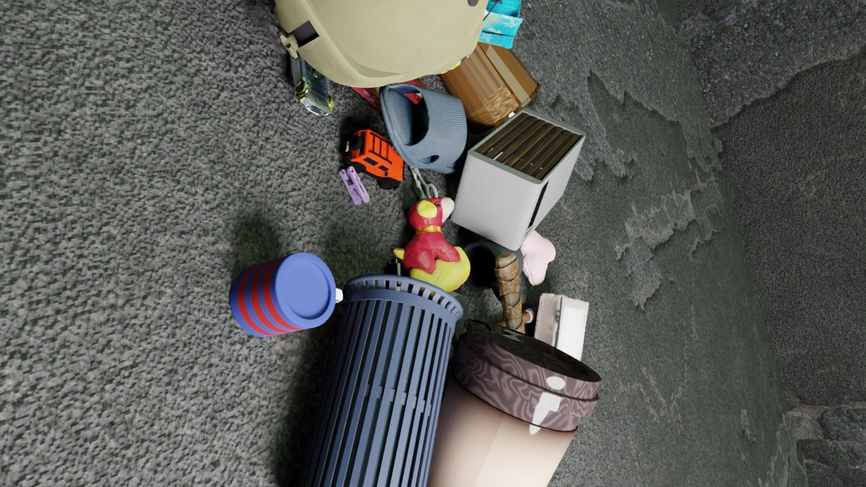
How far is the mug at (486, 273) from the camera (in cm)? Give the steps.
Endpoints: (465, 254), (522, 254)
Real span ≈ 8.4 cm
Apparent span = 522 - 465 = 57 px
Focal length ≈ 620 px
Depth = focal length · real span / apparent span = 620 · 8.4 / 57 = 91.4 cm
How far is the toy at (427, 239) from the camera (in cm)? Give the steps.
Endpoints: (446, 197), (446, 291)
Real span ≈ 12.8 cm
Apparent span = 291 - 197 = 94 px
Depth = focal length · real span / apparent span = 620 · 12.8 / 94 = 84.4 cm
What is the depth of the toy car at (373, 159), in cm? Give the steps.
Endpoints: (346, 141), (403, 177)
Real span ≈ 8.7 cm
Apparent span = √((403 - 346)² + (177 - 141)²) = 67 px
Depth = focal length · real span / apparent span = 620 · 8.7 / 67 = 80.5 cm
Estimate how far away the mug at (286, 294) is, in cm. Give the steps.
Endpoints: (232, 312), (334, 280)
Real span ≈ 11.0 cm
Apparent span = √((334 - 232)² + (312 - 280)²) = 107 px
Depth = focal length · real span / apparent span = 620 · 11.0 / 107 = 63.7 cm
